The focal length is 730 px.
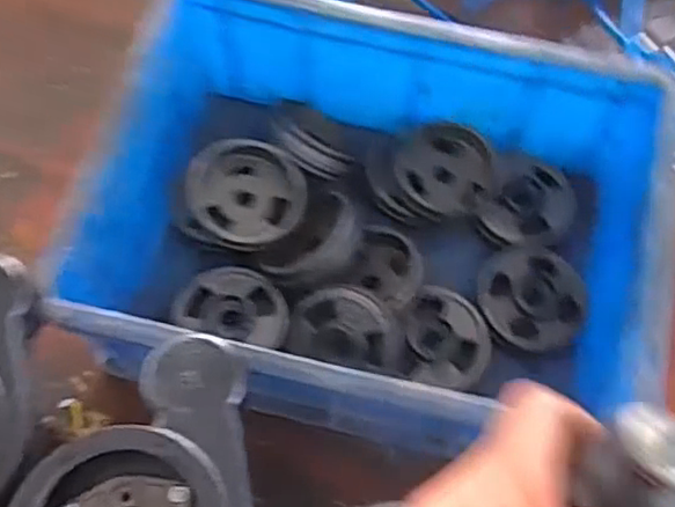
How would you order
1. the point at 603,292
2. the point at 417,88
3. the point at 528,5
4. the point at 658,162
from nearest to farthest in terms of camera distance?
1. the point at 658,162
2. the point at 603,292
3. the point at 417,88
4. the point at 528,5

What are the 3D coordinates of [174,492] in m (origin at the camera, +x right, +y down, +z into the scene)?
(-0.089, 0.131, 0.401)

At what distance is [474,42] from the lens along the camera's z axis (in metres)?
0.572

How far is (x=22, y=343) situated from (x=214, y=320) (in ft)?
0.586

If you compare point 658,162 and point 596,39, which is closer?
point 658,162

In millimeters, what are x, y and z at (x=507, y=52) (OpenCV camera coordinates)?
(132, -154, 565)

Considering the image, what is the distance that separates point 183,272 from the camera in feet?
2.139

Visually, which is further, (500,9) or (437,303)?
(500,9)

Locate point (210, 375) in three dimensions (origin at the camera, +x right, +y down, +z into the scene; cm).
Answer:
(-7.0, 6.8, 40.7)

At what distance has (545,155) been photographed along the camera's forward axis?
0.641 meters

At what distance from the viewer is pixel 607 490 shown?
20.6 cm

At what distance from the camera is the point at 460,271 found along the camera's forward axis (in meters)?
0.612

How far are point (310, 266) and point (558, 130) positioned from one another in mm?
242

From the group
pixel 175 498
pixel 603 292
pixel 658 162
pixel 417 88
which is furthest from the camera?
pixel 417 88

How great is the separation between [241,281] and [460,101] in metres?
0.242

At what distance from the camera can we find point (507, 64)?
1.895 ft

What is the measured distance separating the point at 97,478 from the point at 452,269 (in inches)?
13.07

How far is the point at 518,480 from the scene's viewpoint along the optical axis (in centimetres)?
20.1

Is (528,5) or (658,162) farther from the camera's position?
(528,5)

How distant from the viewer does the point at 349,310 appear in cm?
54.2

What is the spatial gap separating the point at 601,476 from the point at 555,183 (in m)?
0.469

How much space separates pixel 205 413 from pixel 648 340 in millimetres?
283

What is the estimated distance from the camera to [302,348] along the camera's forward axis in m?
0.568
